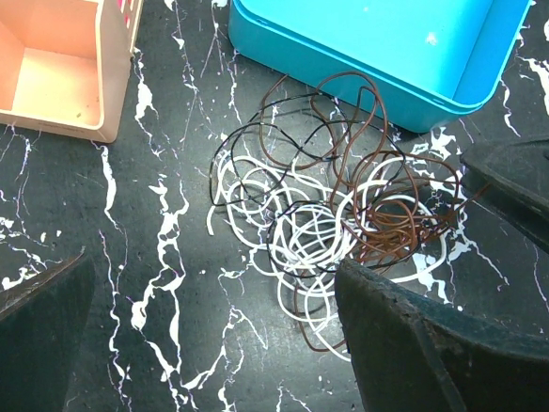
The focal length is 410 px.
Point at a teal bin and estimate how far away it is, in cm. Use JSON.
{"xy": [426, 36], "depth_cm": 31.6}
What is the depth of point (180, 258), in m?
0.305
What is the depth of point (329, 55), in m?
0.262
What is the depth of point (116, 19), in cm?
25.4
